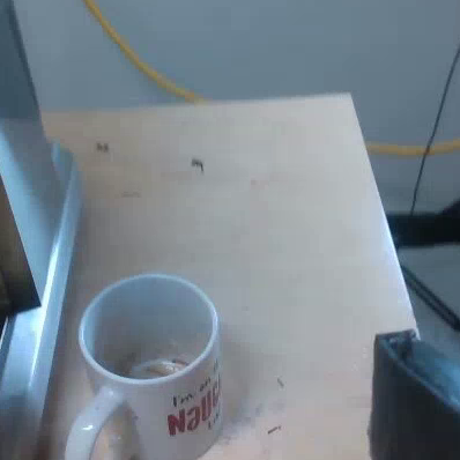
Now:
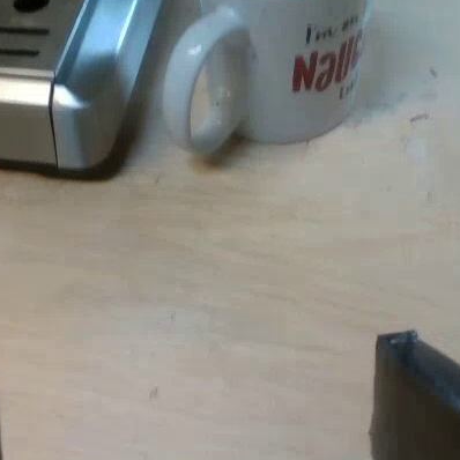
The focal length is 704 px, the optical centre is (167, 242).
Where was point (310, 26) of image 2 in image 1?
[175, 396]
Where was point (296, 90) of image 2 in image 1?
[173, 434]
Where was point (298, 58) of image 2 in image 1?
[170, 416]
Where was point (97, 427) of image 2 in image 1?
out of view
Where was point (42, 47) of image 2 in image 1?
out of view
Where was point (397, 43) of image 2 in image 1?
[249, 358]
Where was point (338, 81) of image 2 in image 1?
[204, 419]
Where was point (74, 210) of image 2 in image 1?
out of view
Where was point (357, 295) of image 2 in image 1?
out of view
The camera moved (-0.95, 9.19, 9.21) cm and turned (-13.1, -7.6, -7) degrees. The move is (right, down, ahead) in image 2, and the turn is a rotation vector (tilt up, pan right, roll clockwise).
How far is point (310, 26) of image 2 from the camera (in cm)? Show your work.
Match in image 1: (175, 396)
Lens distortion: small
Without the rotation = (175, 396) rotated by (13.1, 7.6, 7) degrees = (259, 239)
Disparity in y = 239 - 26 = 213 px
Pixels from centre = 239 - 242 = -3 px
Depth = (focal length * move down - pixels from centre * move ahead) / disparity = (704 * 9.19 - (-3) * 9.21) / 213 = (6469.76 - (-27.63)) / 213 = 6497.39 / 213 = 30.5 cm
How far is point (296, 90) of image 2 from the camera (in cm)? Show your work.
Match in image 1: (173, 434)
Lens distortion: small
Without the rotation = (173, 434) rotated by (13.1, 7.6, 7) degrees = (252, 274)
Disparity in y = 274 - 90 = 184 px
Pixels from centre = 274 - 242 = 32 px
Depth = (focal length * move down - pixels from centre * move ahead) / disparity = (704 * 9.19 - 32 * 9.21) / 184 = (6469.76 - 294.72) / 184 = 6175.04 / 184 = 33.6 cm
